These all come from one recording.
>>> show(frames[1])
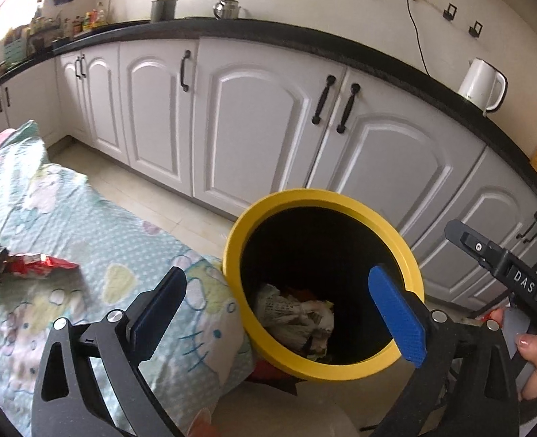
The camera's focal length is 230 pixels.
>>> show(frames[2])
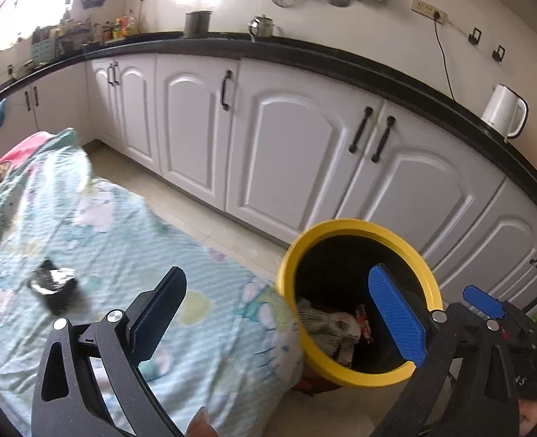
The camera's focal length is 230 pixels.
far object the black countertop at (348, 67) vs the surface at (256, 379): The black countertop at (348, 67)
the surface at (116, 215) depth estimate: 23 centimeters
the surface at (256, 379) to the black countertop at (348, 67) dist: 56 centimeters
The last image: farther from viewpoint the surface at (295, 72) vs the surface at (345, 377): The surface at (295, 72)
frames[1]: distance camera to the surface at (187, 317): 14 centimeters
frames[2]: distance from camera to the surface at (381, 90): 39 centimeters
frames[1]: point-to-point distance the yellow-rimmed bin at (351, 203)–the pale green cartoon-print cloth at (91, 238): 35 centimeters
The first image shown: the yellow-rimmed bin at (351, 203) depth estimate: 35 centimeters
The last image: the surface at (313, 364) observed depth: 20 centimeters
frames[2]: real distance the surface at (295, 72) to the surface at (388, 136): 27 centimeters
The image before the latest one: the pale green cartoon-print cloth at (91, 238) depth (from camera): 16 centimeters
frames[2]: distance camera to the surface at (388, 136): 44 centimeters
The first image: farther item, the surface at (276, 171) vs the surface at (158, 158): The surface at (158, 158)
